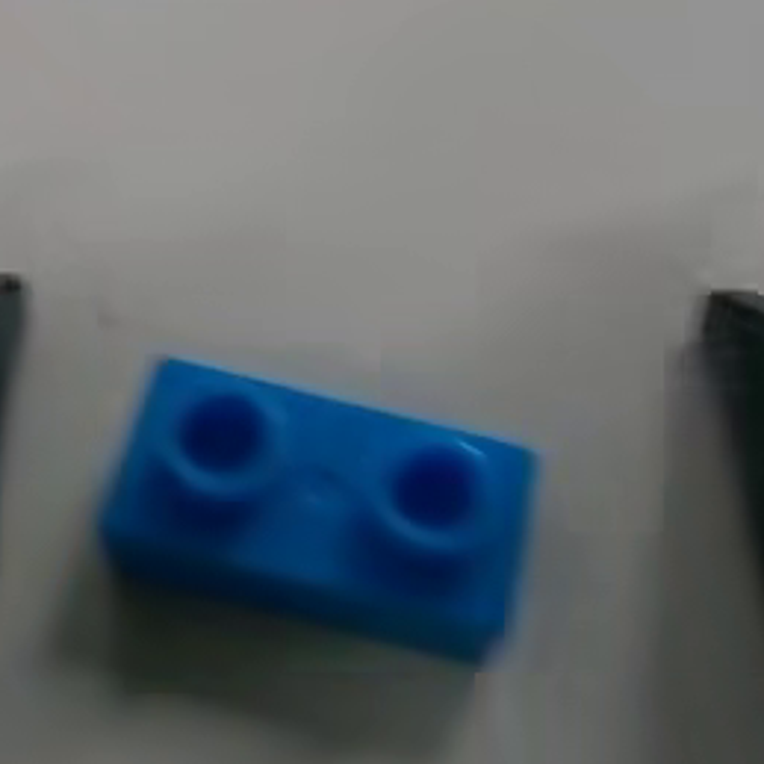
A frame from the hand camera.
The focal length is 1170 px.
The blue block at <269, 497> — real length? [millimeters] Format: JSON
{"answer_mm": 30}
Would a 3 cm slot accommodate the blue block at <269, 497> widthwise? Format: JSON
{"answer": true}
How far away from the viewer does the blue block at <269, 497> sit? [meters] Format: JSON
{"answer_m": 0.09}
